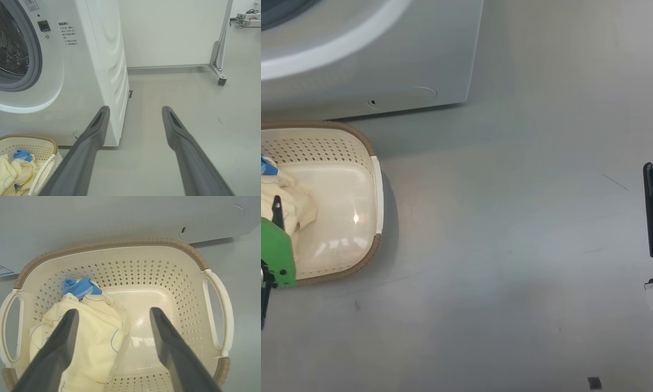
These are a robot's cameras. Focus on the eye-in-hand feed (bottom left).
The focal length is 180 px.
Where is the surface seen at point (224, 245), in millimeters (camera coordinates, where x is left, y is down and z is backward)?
(-206, -108, -423)

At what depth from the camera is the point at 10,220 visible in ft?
0.740

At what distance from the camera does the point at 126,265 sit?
1.054 feet

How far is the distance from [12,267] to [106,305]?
22.5 cm

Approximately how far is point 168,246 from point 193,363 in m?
0.220

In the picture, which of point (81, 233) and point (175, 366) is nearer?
point (175, 366)

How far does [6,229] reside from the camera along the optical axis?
24.2 cm

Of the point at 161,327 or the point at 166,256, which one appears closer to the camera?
the point at 161,327

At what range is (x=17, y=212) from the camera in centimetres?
21.6

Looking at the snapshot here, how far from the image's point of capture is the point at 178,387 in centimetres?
7.1

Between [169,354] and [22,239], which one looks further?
[22,239]

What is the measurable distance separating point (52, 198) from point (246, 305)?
397 mm

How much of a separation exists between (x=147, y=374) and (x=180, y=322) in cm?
11.4

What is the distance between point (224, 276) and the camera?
404 mm

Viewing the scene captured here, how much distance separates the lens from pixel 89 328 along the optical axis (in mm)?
249

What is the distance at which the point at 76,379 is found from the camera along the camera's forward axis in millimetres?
231

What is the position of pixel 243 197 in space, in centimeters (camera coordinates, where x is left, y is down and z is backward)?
(-16.2, -14.0, -27.3)

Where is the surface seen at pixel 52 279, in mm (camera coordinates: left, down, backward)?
(136, -24, -303)

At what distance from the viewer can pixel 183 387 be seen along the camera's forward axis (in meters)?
0.066

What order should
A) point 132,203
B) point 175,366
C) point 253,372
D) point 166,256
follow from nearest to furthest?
1. point 175,366
2. point 132,203
3. point 166,256
4. point 253,372

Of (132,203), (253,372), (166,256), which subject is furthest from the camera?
(253,372)

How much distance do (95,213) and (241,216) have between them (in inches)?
9.81

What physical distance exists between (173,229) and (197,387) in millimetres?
298
